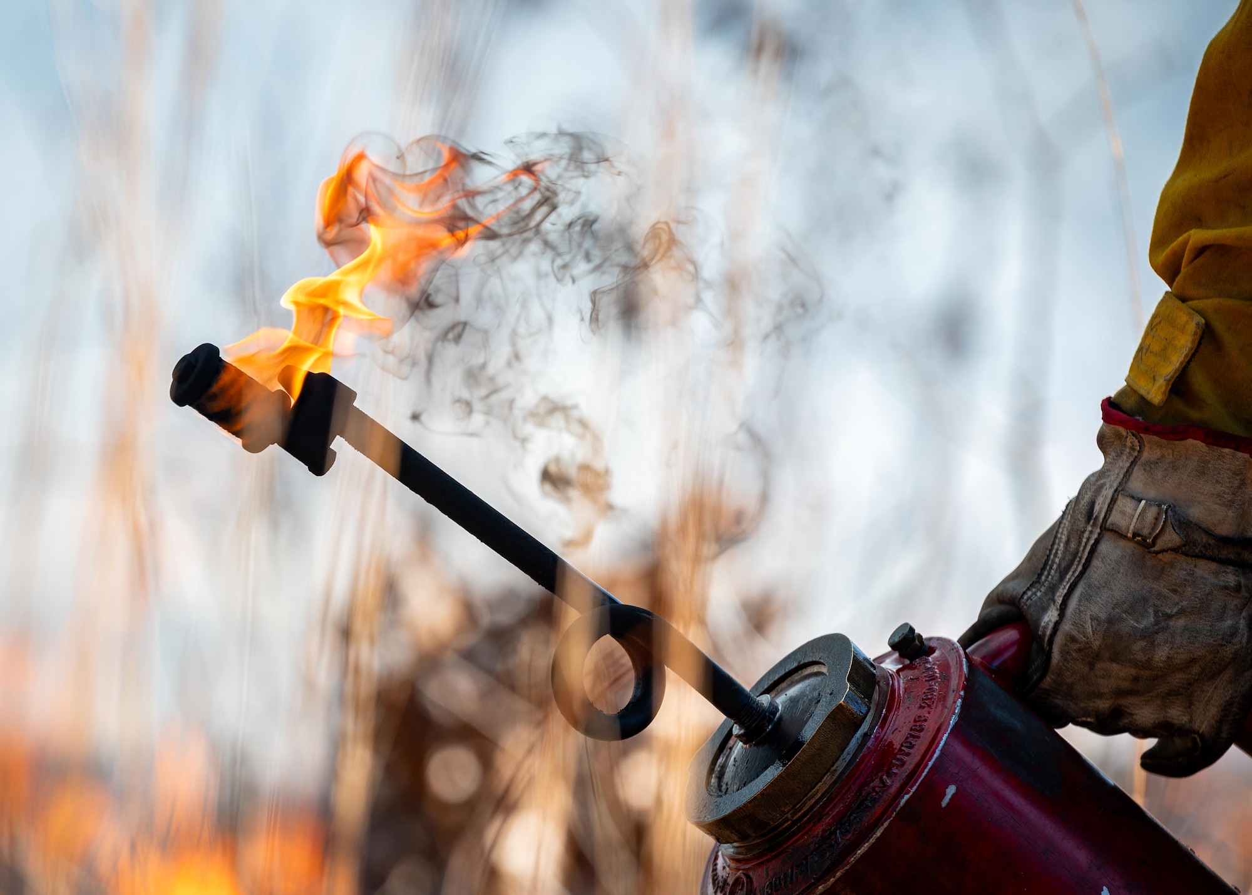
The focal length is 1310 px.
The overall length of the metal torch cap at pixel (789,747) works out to 10.1 cm.
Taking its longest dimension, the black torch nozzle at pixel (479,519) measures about 26.6 cm.
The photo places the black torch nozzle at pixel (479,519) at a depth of 51.6 cm.
